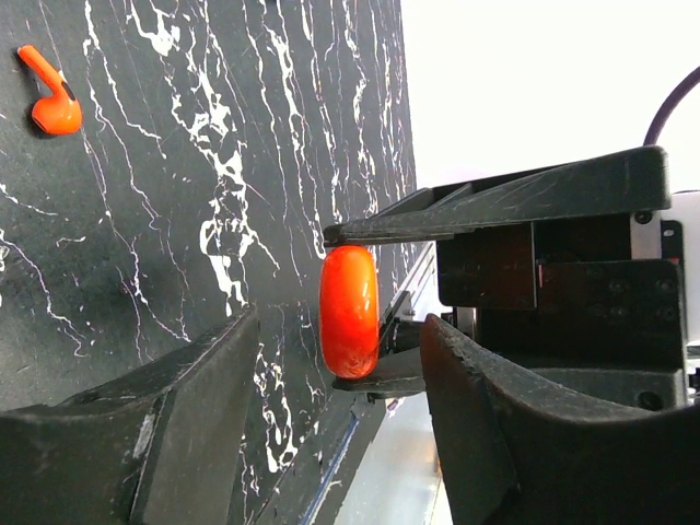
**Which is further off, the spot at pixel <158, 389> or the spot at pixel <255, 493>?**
From the camera's viewpoint, the farther of the spot at pixel <158, 389> and the spot at pixel <255, 493> is the spot at pixel <255, 493>.

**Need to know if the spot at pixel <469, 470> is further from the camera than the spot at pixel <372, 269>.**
no

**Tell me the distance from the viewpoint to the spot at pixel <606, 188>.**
The spot at pixel <606, 188> appears at a camera distance of 15.2 cm.

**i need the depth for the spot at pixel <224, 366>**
The distance between the lens and the spot at pixel <224, 366> is 10.7 cm.

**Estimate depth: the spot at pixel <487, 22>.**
The distance from the camera to the spot at pixel <487, 22> is 64.9 cm.

